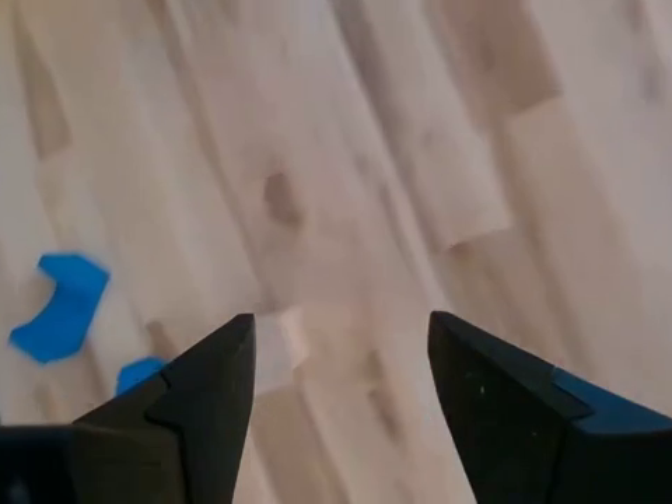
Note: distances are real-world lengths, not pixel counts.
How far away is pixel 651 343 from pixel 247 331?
0.214 m

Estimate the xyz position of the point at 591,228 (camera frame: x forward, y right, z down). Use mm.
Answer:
(228, 123, -11)

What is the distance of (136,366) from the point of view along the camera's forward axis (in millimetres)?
260

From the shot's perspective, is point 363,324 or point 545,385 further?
point 363,324

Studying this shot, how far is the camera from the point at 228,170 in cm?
26.5

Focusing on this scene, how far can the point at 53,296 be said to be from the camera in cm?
28.4

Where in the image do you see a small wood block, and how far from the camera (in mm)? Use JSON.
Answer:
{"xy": [286, 340], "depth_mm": 229}

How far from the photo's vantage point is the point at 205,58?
0.874ft

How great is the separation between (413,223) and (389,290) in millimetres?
38

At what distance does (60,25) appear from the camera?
0.940ft

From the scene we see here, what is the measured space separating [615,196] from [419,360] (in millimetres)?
124

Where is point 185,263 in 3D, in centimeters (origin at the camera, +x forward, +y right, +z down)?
(27.2, -9.2, 0.7)

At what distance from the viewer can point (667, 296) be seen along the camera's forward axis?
222mm

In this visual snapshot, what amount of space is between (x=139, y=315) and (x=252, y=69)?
0.166 m

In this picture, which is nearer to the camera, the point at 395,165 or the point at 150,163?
the point at 395,165

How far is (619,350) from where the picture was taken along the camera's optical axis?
227 millimetres

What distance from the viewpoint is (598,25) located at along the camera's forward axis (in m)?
0.225

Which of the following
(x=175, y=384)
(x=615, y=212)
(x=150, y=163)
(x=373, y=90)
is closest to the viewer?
(x=175, y=384)
